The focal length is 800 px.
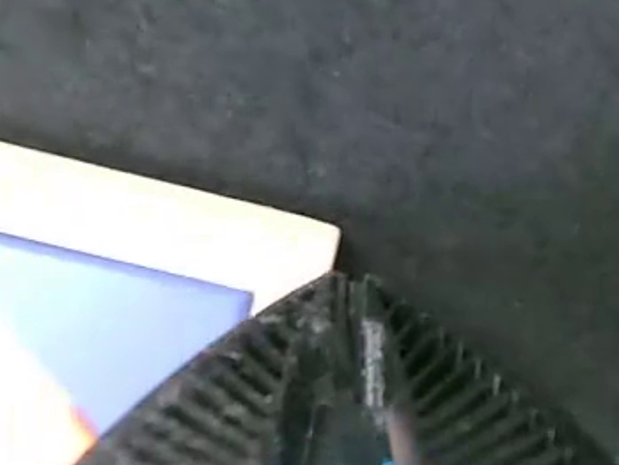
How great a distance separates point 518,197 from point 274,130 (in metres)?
0.039

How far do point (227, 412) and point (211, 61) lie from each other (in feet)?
0.165

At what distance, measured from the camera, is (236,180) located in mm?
125

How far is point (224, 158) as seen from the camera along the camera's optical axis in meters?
0.124

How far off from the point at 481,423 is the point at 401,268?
3.5 cm

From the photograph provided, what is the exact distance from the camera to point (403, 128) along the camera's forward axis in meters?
0.119

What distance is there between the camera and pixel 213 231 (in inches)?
4.95

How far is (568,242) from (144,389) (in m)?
0.071

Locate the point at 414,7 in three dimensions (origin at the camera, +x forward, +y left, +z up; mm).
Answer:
(112, -15, 32)

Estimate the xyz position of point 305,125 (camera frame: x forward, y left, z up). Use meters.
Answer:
(0.120, 0.001, 0.016)

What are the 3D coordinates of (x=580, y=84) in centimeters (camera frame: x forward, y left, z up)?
(11.3, -4.0, 2.2)

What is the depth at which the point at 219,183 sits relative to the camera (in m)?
0.125

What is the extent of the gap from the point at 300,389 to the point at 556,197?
0.048 metres

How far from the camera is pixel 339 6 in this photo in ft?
0.373

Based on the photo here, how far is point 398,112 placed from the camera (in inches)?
4.65

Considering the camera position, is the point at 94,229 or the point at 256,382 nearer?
the point at 256,382

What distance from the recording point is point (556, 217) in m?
0.121

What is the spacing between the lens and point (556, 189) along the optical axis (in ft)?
0.391

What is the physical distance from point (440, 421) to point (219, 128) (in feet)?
0.178
